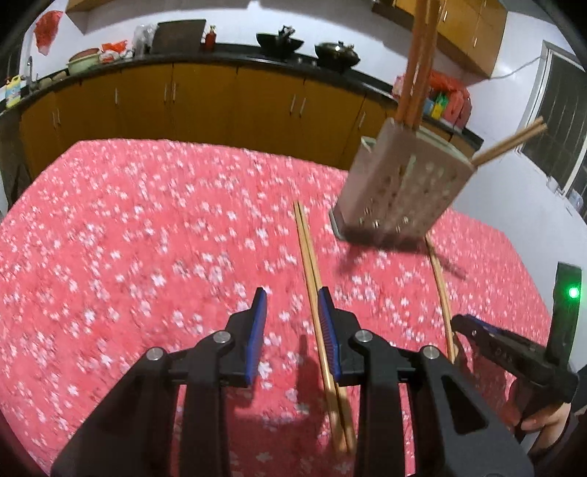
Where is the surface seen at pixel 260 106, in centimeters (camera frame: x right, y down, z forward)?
(-18.6, -76.0, 112.8)

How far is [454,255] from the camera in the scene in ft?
1.011

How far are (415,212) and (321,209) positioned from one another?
11.8cm

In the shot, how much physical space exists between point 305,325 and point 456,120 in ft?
7.051

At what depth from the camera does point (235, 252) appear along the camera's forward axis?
20.5 centimetres

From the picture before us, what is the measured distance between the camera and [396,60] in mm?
1311

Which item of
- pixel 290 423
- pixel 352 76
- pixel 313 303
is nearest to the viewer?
pixel 290 423

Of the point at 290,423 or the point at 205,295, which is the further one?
the point at 205,295

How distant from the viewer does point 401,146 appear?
0.551ft

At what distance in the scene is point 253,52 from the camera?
1224 millimetres

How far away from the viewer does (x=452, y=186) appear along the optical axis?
0.203 metres

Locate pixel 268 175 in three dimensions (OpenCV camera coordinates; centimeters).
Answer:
(-3.5, -9.0, 31.1)

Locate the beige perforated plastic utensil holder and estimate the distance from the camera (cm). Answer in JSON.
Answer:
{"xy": [400, 190], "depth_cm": 20.7}

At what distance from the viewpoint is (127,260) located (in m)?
0.163

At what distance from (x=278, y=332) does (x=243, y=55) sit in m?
1.563

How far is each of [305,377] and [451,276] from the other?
0.843 ft

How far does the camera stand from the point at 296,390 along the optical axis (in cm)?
13.3

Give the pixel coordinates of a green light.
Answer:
(573, 292)

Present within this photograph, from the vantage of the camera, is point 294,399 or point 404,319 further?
point 404,319
